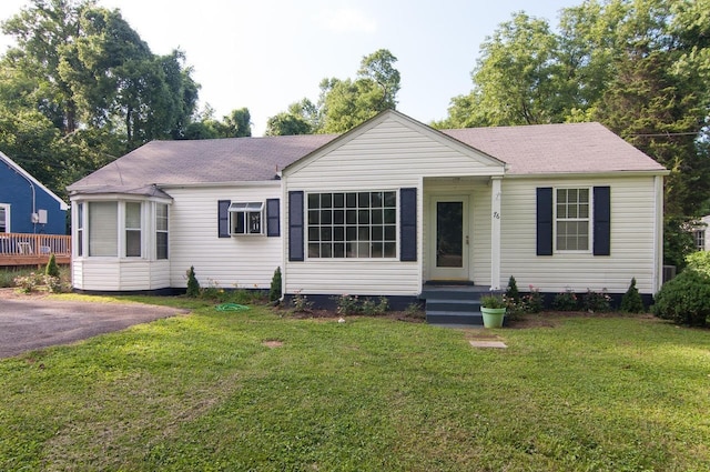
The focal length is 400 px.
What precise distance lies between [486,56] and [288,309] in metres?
22.4

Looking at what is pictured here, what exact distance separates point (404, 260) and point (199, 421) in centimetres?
578

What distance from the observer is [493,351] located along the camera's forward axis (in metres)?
5.52

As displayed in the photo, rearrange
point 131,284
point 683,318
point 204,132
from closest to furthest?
point 683,318
point 131,284
point 204,132

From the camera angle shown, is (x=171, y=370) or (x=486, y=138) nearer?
(x=171, y=370)

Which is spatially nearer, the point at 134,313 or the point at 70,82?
the point at 134,313

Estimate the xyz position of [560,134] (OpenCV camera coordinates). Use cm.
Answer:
(565, -277, 1107)

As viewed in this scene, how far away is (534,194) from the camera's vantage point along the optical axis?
922 cm

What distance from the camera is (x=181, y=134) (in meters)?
28.1

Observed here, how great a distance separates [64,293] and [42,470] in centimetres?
993

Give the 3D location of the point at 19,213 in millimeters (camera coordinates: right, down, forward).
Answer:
(-14773, -977, 17750)

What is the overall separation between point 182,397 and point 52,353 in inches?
99.2

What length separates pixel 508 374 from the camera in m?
4.49

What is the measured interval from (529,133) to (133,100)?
78.9 ft

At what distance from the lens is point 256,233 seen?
1045 cm

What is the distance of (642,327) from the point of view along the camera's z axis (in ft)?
23.6

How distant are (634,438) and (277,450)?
2.67m

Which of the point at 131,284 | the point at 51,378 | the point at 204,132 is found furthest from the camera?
the point at 204,132

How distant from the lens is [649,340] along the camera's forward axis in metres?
6.23

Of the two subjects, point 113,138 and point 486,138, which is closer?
point 486,138

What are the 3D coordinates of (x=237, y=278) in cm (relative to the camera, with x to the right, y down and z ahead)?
(-310, 112, 1068)

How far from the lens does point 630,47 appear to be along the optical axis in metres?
20.0

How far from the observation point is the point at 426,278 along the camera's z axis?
9.70 m
